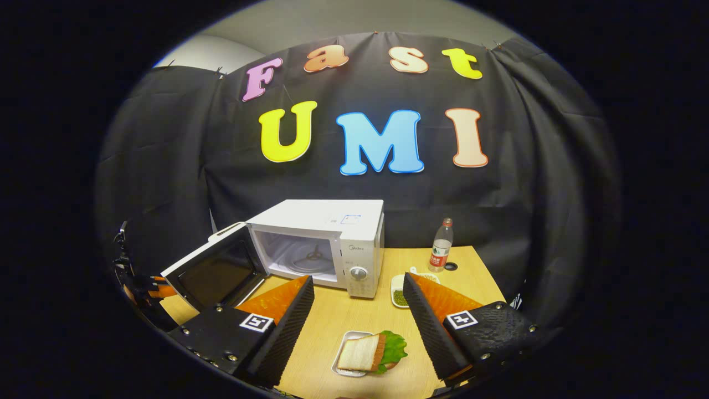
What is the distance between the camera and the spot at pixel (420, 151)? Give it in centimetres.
Approximately 65.3 centimetres

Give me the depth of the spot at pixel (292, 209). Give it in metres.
Approximately 0.614 metres

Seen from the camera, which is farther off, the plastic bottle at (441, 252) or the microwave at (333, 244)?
The plastic bottle

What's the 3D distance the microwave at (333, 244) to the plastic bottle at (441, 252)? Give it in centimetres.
Approximately 35.6 centimetres

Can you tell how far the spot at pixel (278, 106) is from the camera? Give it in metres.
Approximately 0.667 metres

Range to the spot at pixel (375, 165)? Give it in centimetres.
Approximately 69.8 centimetres

